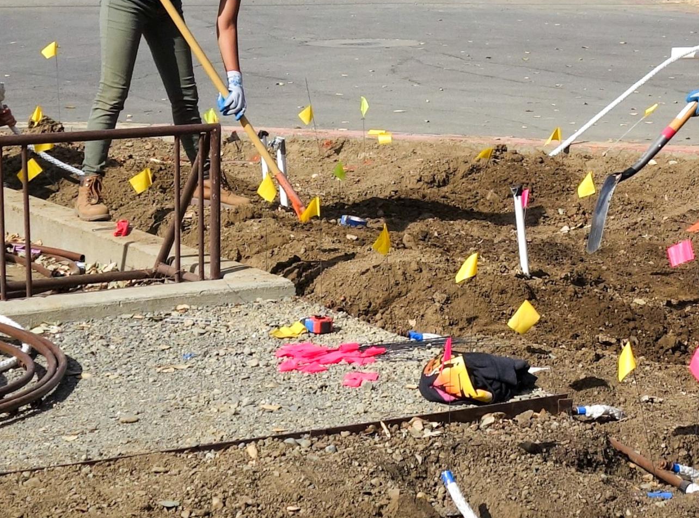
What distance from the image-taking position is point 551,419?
485 centimetres

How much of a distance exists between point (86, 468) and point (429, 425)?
1175 millimetres

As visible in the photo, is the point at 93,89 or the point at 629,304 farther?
the point at 93,89

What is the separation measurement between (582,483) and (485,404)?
59 centimetres

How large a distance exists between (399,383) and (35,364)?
1.35 meters

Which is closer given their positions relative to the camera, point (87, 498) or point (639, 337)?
point (87, 498)

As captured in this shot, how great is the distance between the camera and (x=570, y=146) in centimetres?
907

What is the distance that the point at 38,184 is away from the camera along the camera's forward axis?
8394 millimetres

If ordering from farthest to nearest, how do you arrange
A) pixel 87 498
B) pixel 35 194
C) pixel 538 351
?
pixel 35 194, pixel 538 351, pixel 87 498

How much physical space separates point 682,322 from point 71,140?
278cm

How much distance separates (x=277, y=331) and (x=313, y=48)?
25.8ft

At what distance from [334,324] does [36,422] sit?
1486 millimetres

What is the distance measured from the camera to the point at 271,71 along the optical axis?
12.0 m

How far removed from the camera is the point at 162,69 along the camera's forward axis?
7290mm

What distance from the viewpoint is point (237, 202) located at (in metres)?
7.53

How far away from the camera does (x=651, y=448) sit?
185 inches

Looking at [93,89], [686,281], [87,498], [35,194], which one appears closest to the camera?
[87,498]

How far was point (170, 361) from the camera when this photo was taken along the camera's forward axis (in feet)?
17.6

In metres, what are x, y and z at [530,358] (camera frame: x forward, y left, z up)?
(5.45, -0.72, -0.40)

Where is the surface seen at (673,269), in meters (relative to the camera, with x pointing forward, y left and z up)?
(6.96, -1.65, -0.05)

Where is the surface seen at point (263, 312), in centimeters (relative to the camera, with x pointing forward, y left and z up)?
(596, 37, -23)

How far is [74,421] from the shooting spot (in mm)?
4753
